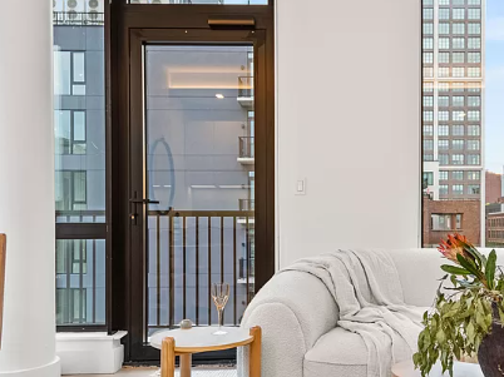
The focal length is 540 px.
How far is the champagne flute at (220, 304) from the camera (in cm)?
236.7
